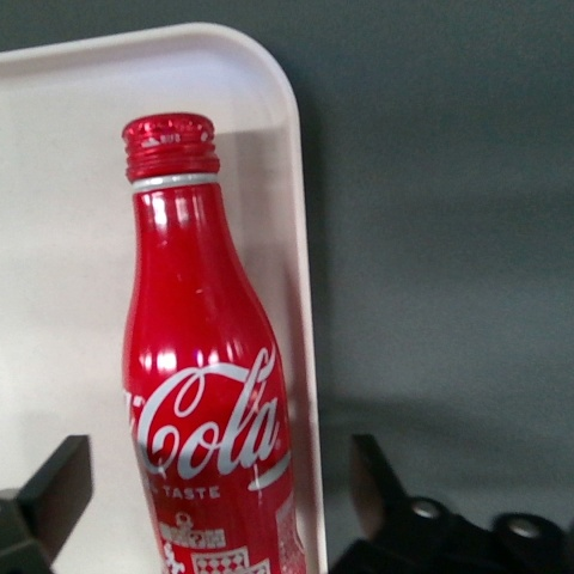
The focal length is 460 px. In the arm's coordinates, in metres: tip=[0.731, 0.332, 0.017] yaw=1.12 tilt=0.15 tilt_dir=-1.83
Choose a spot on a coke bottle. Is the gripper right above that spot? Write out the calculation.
Coke bottle: at (203, 395)
Where the gripper would land: (215, 445)
Gap right in the picture ~ 0.001 m
Gap up in the picture ~ 0.025 m
Picture right, in the arm's axes = (cos(yaw), sin(yaw)) = (cos(1.12), sin(1.12)) = (0.436, 0.900)
Picture up, in the arm's axes = (-sin(yaw), cos(yaw)) = (-0.900, 0.436)
Move = gap right * picture right + gap up * picture up = 0.001 * (0.436, 0.900) + 0.025 * (-0.900, 0.436) = (-0.022, 0.012) m
Target = tip + move = (0.731, 0.332) + (-0.022, 0.012) = (0.709, 0.344) m
Distance to move = sqrt((-0.022)**2 + 0.012**2) = 0.025 m
Lined up (within 0.02 m)? 0.025 >= 0.02, so no
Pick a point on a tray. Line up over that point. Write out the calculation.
Tray: at (0, 239)
Where the gripper would land: (215, 445)
Gap right in the picture ~ -0.094 m
Gap up in the picture ~ 0.069 m
Picture right, in the arm's axes = (cos(yaw), sin(yaw)) = (cos(1.12), sin(1.12)) = (0.436, 0.900)
Picture up, in the arm's axes = (-sin(yaw), cos(yaw)) = (-0.900, 0.436)
Move = gap right * picture right + gap up * picture up = -0.094 * (0.436, 0.900) + 0.069 * (-0.900, 0.436) = (-0.103, -0.055) m
Target = tip + move = (0.731, 0.332) + (-0.103, -0.055) = (0.628, 0.277) m
Distance to move = sqrt((-0.103)**2 + (-0.055)**2) = 0.117 m
Lined up before the move (within 0.02 m)? 0.117 >= 0.02, so no
